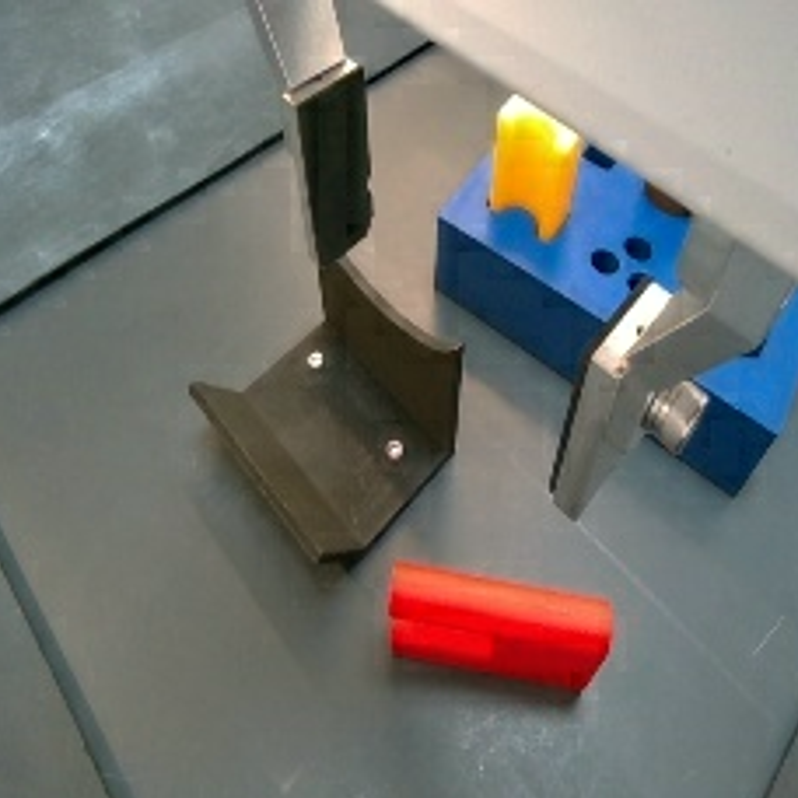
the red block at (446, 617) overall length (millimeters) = 98
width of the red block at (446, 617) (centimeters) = 4.3
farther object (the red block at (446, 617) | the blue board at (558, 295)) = blue board
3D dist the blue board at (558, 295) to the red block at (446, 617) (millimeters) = 175
